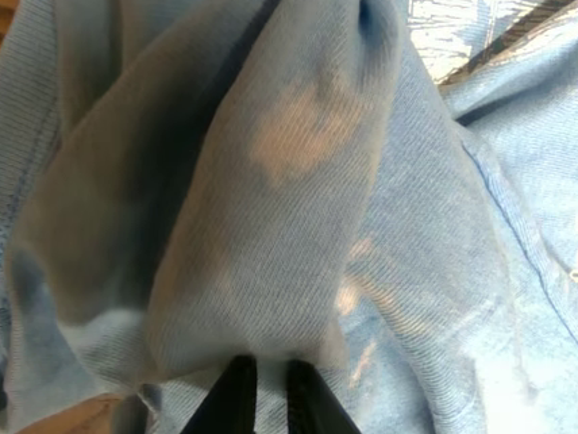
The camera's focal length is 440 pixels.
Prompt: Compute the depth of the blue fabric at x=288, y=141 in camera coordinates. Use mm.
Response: 86 millimeters.

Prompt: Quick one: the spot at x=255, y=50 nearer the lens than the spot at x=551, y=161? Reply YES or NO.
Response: YES.

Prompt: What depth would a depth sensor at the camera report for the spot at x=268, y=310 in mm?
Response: 89 millimeters.

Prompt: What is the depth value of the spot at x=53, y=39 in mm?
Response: 95 millimeters.

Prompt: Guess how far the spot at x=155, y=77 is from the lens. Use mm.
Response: 92 millimeters.

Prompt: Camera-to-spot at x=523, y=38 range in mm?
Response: 107 millimeters.

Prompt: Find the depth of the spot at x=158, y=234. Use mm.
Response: 102 millimeters.

